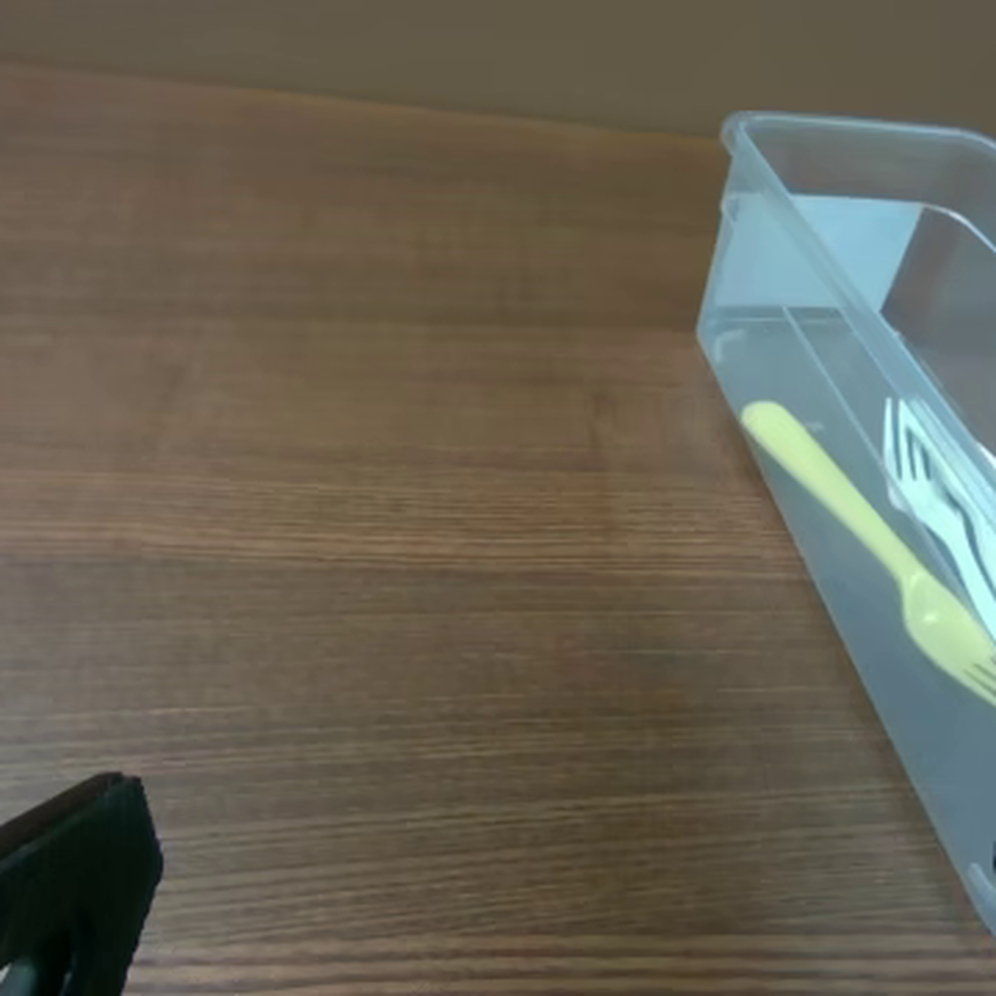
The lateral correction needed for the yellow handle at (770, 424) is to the right.
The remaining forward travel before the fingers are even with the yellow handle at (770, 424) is 26.2 cm.
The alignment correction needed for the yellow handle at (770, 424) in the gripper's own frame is 7.3 cm to the right and 5.8 cm down.
